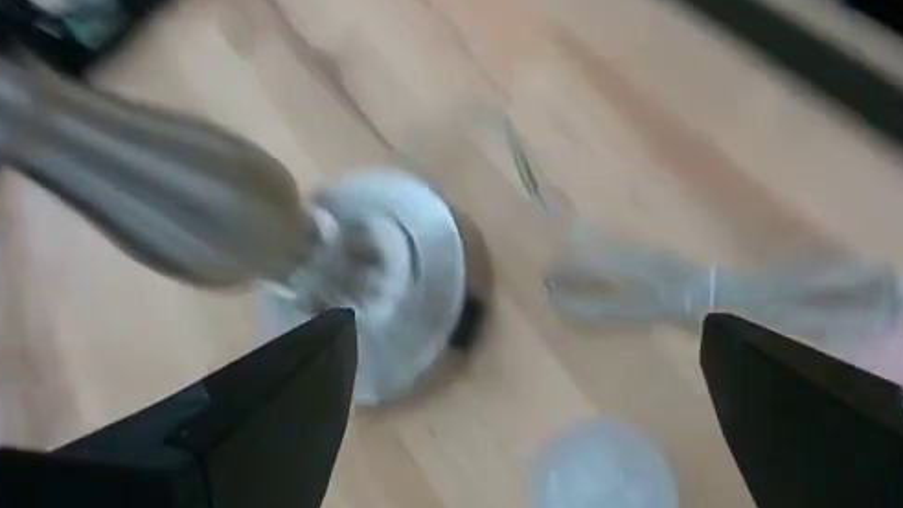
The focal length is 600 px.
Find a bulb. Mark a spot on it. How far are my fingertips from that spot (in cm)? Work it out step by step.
Where the fingertips would meet: pixel (533, 329), depth ≈ 10.9 cm
Bulb: pixel (604, 486), depth ≈ 26.2 cm
Ahead = object depth - fingertip depth = 26.2 - 10.9 = 15.3 cm
Right of the fingertips ≈ 4.6 cm
Down from the fingertips ≈ 9.5 cm
Total distance = √(ahead² + right² + down²) = √(15.3² + 4.6² + 9.5²) = 18.6 cm
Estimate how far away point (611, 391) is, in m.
0.275
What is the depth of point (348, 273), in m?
0.309
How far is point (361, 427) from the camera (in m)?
0.315
